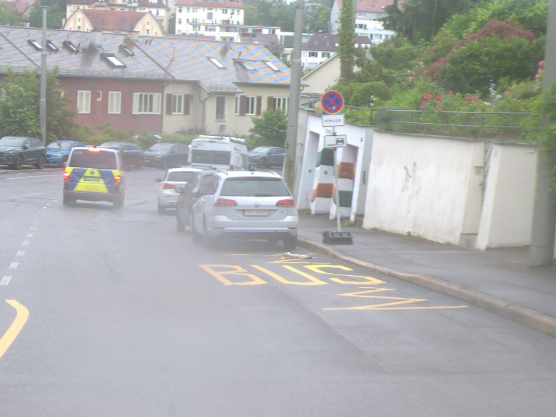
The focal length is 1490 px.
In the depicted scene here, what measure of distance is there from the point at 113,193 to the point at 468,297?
3077 centimetres

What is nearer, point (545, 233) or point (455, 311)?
point (455, 311)

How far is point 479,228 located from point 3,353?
50.1ft

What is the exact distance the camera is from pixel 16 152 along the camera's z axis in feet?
239

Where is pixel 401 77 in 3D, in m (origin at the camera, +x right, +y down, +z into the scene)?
(3.75, -3.93, 44.97)

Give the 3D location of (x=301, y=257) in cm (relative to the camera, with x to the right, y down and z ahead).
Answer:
(39, 83, 2509)

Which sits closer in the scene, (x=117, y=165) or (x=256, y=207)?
(x=256, y=207)

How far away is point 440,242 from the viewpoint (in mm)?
28161

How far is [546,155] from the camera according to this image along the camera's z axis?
24.9 metres

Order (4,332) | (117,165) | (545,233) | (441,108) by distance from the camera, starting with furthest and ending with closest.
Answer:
(117,165) → (441,108) → (545,233) → (4,332)

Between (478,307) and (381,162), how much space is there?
20.0 metres

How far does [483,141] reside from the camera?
88.2 ft

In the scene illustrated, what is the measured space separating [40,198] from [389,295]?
29819 millimetres

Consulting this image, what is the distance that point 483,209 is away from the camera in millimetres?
26678

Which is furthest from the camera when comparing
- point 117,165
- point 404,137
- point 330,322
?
point 117,165

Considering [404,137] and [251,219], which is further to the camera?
[404,137]

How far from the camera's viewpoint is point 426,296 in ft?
58.3

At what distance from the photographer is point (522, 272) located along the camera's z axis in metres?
20.6

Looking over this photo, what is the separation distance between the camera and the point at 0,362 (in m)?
12.1

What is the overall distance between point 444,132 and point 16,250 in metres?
9.90

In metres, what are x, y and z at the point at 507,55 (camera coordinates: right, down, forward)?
(5.22, -3.45, 33.81)

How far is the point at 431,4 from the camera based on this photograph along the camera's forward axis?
202 ft

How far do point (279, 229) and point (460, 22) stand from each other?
1244 inches
